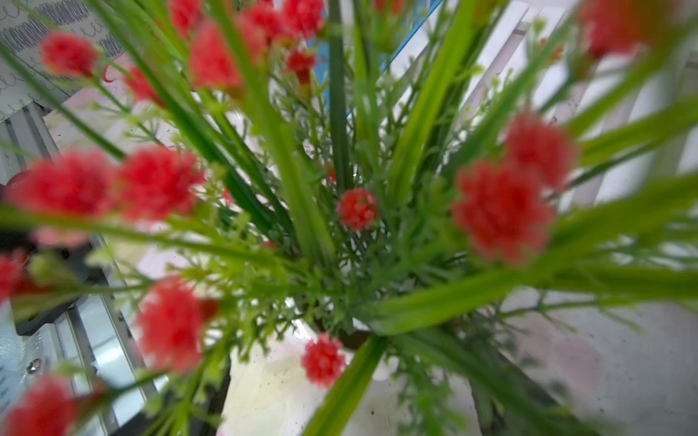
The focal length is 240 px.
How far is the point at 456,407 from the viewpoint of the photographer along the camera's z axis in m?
0.14

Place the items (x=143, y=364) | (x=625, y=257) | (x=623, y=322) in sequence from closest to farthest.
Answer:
1. (x=625, y=257)
2. (x=623, y=322)
3. (x=143, y=364)

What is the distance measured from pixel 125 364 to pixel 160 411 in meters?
0.18

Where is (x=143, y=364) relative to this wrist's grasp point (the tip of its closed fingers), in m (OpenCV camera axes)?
(-0.151, 0.054, 0.086)

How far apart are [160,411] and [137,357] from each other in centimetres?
17.2

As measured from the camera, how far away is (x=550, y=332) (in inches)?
5.74

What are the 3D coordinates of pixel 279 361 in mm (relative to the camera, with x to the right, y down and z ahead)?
(-44, 93, 165)

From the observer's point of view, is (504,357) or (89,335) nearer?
(504,357)

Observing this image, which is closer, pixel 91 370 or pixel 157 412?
pixel 157 412

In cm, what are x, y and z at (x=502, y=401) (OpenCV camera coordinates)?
(4.6, 5.1, 7.1)

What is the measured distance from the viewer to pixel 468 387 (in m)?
0.14

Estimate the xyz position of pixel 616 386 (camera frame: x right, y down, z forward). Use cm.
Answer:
(14.5, 8.6, 13.1)

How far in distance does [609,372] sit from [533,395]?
0.12m

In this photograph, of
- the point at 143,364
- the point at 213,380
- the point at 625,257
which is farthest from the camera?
the point at 143,364

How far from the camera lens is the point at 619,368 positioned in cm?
13.4

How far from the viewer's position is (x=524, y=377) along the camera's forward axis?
7.2 cm

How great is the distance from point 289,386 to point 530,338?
15.1 centimetres

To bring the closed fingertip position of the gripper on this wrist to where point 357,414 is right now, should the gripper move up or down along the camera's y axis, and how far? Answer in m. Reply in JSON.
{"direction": "down", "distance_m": 0.060}

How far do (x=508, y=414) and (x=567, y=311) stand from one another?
115 mm

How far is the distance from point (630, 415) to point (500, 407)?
0.12 m

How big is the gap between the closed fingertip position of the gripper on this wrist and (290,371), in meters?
0.09

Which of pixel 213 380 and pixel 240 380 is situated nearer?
pixel 213 380

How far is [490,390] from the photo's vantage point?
0.234 feet

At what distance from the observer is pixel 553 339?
0.14 metres

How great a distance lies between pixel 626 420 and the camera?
125 millimetres

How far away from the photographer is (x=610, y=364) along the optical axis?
0.14 metres

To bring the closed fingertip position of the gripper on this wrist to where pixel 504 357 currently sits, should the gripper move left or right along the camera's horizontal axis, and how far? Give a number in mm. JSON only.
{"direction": "right", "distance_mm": 60}
